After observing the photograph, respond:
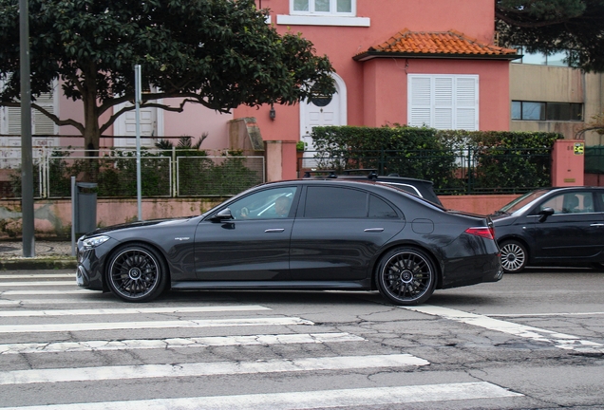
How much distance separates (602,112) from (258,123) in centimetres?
1890

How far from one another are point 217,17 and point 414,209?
832 centimetres

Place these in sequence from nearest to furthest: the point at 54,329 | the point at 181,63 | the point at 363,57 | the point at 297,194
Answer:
the point at 54,329
the point at 297,194
the point at 181,63
the point at 363,57

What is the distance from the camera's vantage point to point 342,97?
76.1 ft

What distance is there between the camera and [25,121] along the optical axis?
13914 millimetres

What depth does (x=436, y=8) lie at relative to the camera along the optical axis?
2388 cm

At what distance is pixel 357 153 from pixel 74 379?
43.7ft

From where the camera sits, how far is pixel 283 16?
74.0 feet

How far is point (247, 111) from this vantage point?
22.2 m

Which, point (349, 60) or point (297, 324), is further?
point (349, 60)

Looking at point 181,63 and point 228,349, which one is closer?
point 228,349

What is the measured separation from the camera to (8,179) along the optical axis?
16578 mm

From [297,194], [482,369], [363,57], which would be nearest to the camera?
[482,369]

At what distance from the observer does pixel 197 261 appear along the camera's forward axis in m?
9.17

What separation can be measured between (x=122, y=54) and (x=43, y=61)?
1.74 m

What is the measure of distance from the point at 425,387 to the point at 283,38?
1256 centimetres

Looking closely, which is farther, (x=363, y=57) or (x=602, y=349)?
(x=363, y=57)

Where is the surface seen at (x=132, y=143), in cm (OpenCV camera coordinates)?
(-478, -173, 2150)

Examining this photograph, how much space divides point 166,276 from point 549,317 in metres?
4.56

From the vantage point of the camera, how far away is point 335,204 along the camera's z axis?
372 inches

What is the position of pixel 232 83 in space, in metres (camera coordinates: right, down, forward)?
(-1.54, -2.69, 16.77)

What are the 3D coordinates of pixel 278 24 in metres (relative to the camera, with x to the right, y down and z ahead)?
(-0.69, -5.36, 22.58)

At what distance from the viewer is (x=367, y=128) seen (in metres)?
18.6
